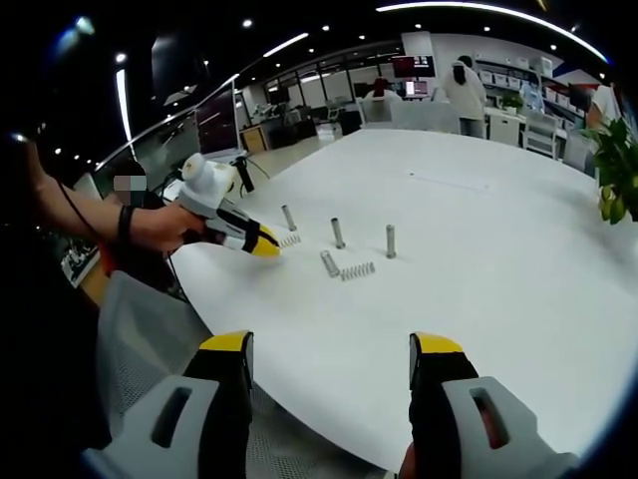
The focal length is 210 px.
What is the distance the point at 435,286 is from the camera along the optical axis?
26.3cm

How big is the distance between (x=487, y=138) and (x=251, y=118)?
5.432 metres

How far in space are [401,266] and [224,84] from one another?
686mm

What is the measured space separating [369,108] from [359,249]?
6.737 ft

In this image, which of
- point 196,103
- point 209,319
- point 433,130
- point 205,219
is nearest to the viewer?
point 205,219

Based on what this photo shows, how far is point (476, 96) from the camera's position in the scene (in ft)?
4.715

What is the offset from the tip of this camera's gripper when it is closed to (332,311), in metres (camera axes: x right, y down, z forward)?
(0.003, 0.030, 0.150)

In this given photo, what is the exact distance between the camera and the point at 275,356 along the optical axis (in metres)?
0.237

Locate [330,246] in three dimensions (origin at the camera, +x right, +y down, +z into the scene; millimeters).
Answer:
(6, 6, 379)

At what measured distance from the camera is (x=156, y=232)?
0.743 ft

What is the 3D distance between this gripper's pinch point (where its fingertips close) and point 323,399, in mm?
124

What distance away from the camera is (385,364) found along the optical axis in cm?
20.2

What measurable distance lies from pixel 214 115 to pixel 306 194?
44.1cm

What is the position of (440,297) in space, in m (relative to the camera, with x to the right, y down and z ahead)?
(0.152, 0.073, 0.248)

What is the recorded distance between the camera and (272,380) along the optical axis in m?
0.211

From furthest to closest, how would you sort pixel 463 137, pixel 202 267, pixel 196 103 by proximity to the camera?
1. pixel 196 103
2. pixel 463 137
3. pixel 202 267

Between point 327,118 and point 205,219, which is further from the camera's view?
point 327,118

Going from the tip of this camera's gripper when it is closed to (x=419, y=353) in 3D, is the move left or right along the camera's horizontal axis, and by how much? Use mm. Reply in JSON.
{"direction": "right", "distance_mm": 36}

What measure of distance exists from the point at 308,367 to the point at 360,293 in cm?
12.4

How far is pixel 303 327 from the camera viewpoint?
0.867 feet

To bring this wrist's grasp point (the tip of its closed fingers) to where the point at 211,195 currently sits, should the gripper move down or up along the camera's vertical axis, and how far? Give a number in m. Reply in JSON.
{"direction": "up", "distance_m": 0.126}

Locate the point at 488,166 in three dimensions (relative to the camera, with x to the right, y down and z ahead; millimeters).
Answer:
(528, -253, 505)

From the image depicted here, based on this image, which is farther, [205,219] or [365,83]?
[365,83]

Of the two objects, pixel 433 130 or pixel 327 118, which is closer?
pixel 433 130

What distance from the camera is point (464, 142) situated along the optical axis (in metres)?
0.713

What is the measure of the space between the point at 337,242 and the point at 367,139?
0.780 m

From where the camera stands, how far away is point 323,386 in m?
0.198
